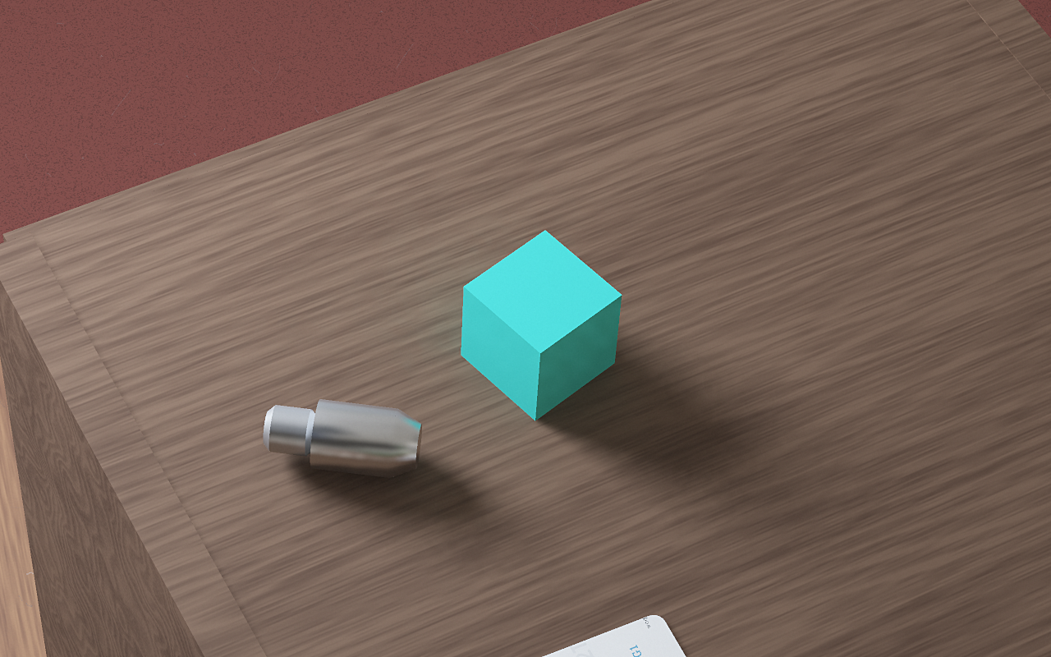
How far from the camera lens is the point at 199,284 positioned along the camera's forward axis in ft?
2.907

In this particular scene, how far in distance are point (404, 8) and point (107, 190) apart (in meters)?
0.271

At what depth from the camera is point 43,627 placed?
1.049 m

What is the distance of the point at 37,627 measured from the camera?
1.113m

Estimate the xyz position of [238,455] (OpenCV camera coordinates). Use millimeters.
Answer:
(-80, 35, 849)

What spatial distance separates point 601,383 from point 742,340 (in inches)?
1.76

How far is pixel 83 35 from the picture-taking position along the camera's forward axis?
2.186 metres

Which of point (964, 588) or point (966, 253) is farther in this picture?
point (966, 253)

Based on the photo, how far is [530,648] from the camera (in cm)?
81.4

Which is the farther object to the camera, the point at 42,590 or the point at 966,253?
the point at 42,590

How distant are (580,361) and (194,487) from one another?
11.4cm

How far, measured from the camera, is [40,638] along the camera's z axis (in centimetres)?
111.0

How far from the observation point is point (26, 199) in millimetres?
2089

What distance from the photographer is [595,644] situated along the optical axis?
2.671 feet

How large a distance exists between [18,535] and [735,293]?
362 millimetres

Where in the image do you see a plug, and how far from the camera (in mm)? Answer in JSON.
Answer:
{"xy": [346, 437], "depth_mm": 832}

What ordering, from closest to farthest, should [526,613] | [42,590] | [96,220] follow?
1. [526,613]
2. [96,220]
3. [42,590]

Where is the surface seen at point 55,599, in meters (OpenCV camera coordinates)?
(-0.155, 0.089, 1.002)
